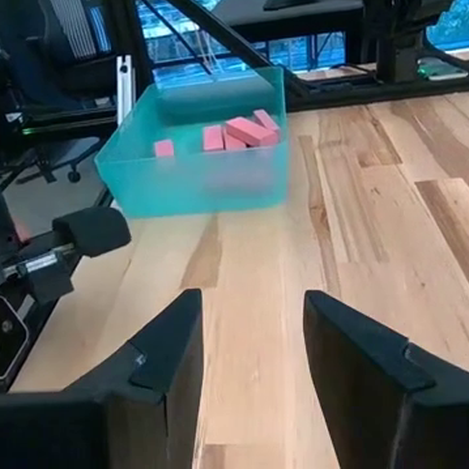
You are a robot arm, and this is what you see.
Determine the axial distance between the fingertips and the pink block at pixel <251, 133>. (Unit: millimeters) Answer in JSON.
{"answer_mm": 405}
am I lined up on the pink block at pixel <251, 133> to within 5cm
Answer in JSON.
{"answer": true}
